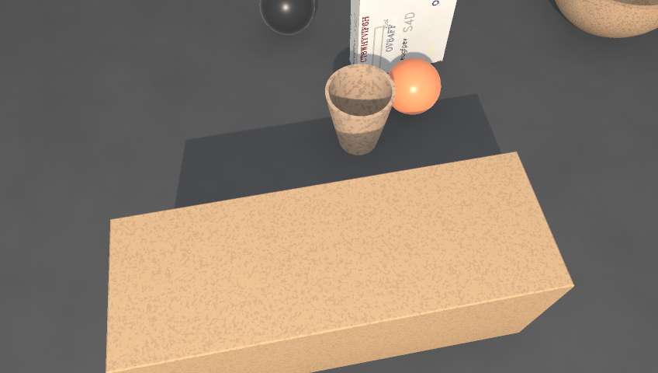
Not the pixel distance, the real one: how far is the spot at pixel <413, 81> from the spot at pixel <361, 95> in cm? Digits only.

4

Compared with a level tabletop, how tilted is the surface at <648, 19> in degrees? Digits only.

86

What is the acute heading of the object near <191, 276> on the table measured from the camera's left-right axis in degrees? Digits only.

10

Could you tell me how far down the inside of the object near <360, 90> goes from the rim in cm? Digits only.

5

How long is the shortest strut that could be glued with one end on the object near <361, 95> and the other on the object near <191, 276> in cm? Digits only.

6

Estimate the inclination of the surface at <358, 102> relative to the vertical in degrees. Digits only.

10

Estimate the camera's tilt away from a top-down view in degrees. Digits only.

29

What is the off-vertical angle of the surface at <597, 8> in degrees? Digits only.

3

